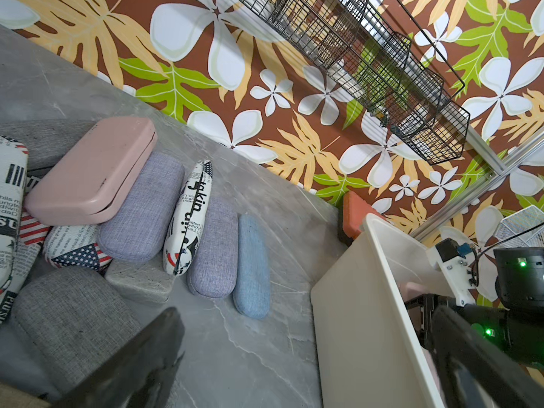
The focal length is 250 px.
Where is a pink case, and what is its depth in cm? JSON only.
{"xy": [79, 196], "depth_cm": 23.9}
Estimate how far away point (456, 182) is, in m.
0.843
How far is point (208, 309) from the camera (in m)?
0.325
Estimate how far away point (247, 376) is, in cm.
30.3
